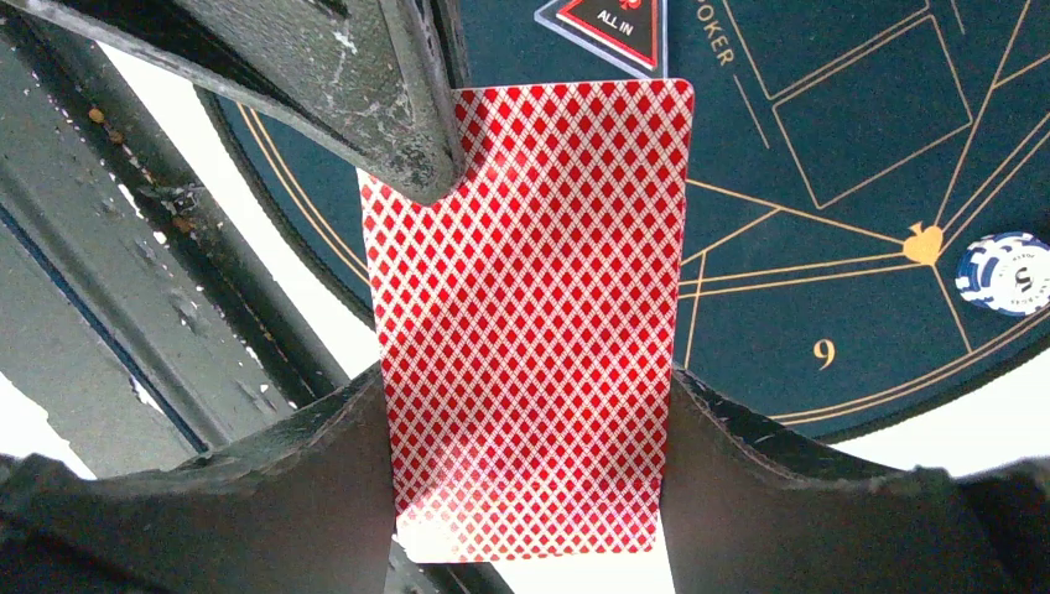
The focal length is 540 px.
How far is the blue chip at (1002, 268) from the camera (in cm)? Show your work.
Physical span ≈ 4.2 cm
Opposite edges: (1002, 233), (1002, 313)
Apparent span = 313 - 233 = 80 px
Distance from the camera = focal length · physical span / apparent span = 540 · 4.2 / 80 = 28.4 cm
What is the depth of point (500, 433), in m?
0.091
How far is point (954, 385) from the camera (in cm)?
30.1
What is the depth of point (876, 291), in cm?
28.9
